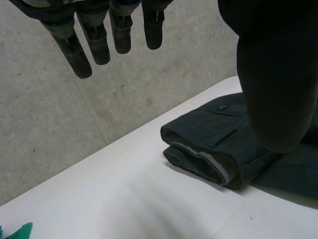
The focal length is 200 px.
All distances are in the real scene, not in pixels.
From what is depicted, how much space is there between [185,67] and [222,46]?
0.252 meters

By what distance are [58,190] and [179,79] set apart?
59.9cm

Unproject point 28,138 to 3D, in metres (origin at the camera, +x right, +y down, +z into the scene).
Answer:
(-0.395, 0.051, 0.583)

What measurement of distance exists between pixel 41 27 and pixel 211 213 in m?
0.669

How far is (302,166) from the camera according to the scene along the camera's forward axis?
25.1 cm

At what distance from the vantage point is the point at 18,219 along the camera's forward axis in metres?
0.434

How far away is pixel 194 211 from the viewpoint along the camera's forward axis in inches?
9.96

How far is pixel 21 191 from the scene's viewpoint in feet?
1.910

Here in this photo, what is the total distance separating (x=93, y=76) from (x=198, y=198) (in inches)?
21.51

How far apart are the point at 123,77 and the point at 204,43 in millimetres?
429

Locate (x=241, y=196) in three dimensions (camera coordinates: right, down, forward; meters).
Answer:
(0.103, 0.096, 0.245)

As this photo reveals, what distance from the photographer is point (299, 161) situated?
26.1 cm

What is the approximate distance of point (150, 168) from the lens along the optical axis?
40.4 centimetres

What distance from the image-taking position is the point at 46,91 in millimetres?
599

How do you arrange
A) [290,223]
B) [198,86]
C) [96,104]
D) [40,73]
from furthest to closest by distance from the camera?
1. [198,86]
2. [96,104]
3. [40,73]
4. [290,223]

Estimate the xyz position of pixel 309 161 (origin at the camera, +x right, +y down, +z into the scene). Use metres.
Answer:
(0.198, 0.053, 0.255)

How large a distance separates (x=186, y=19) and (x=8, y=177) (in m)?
0.860

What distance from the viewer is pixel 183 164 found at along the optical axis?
341 mm

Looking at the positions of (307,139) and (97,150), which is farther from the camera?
(97,150)

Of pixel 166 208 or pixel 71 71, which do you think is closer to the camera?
pixel 166 208

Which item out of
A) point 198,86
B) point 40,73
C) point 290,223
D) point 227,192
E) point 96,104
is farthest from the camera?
point 198,86

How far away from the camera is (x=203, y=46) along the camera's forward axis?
0.883m

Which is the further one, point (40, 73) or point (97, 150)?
point (97, 150)
